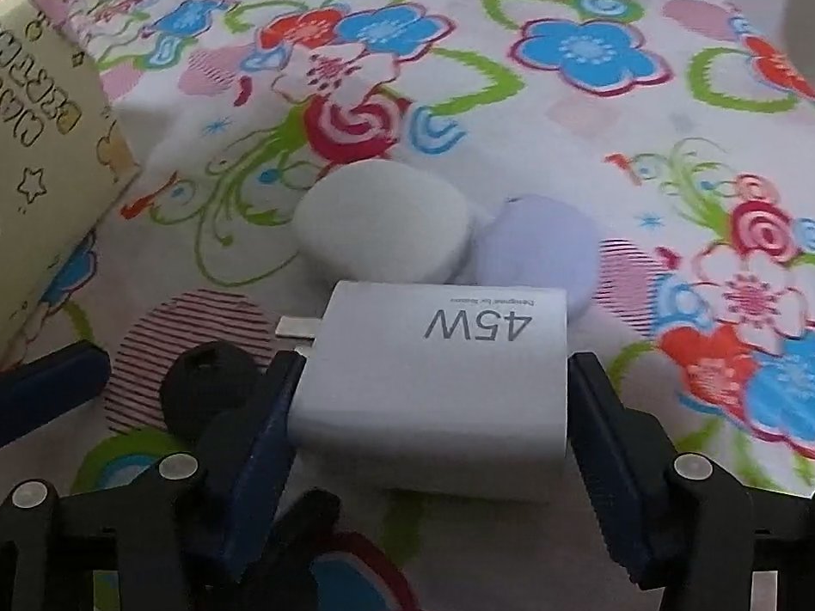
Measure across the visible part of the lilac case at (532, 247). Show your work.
True size ~ 3.8 cm
Opposite edges: (480, 228), (600, 273)
Apparent size = sqrt((600 - 480)**2 + (273 - 228)**2) = 128 px
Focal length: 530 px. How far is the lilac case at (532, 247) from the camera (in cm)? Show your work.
Depth = focal length * true size / apparent size = 530 * 3.8 / 128 = 15.7 cm
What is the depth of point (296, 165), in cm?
20.5
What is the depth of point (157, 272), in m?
0.172
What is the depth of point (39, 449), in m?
0.122
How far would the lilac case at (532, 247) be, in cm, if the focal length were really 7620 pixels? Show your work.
Depth = focal length * true size / apparent size = 7620 * 3.8 / 128 = 226.2 cm
